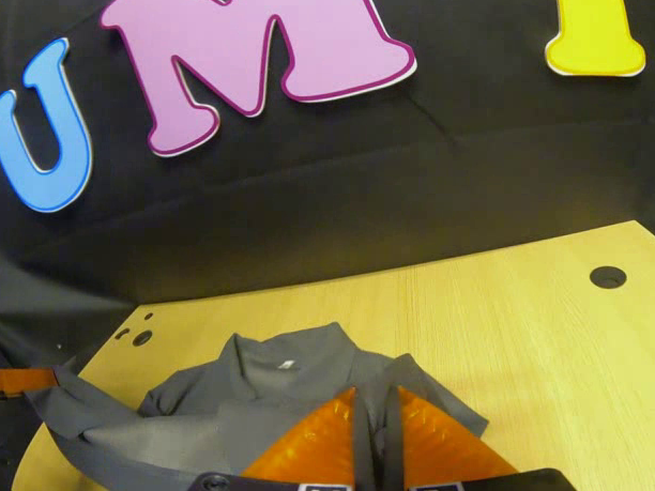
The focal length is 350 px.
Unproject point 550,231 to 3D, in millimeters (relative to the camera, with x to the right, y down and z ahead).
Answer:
(352, -26, 465)

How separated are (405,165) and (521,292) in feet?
0.810

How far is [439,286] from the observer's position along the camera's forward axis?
0.484 meters

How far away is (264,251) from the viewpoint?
1.836 feet

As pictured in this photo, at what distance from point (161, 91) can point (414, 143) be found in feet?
1.107

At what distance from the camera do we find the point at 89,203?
51.1 cm

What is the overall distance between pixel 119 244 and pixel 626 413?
31.63 inches

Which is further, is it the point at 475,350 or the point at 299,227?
the point at 299,227

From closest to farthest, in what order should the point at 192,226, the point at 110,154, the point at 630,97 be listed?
the point at 630,97, the point at 110,154, the point at 192,226

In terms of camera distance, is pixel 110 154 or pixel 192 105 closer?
pixel 192 105

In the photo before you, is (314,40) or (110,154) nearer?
(314,40)

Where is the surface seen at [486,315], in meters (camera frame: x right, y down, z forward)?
(0.199, 0.101, 0.395)

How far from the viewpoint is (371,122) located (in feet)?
1.254

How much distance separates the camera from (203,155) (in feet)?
1.423

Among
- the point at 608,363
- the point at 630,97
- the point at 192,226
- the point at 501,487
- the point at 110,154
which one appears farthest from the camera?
the point at 192,226

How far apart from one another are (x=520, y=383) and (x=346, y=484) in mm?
294

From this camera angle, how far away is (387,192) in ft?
1.482

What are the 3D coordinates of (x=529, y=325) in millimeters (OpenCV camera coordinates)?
(236, 109, 347)

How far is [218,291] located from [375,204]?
380mm

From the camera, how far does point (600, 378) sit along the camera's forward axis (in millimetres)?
236

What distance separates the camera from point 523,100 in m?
0.330

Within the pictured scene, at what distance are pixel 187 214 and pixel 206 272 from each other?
0.154 m

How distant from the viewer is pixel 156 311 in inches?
28.55
